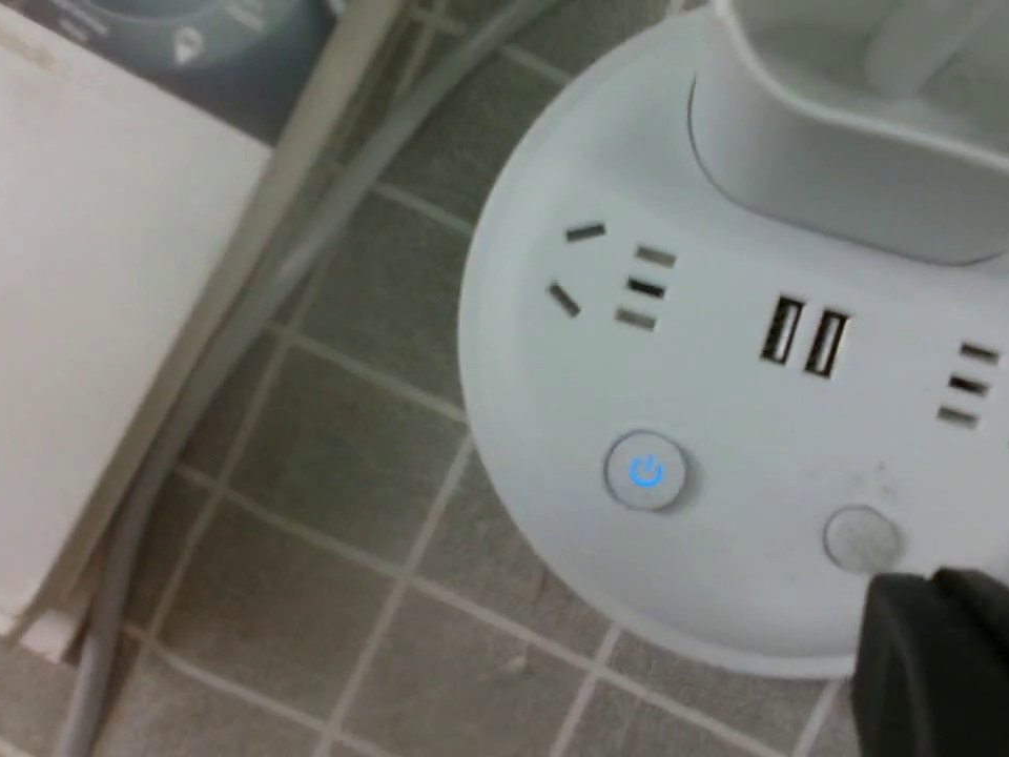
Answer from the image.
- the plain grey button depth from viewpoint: 7.0 in
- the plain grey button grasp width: 0.6 in
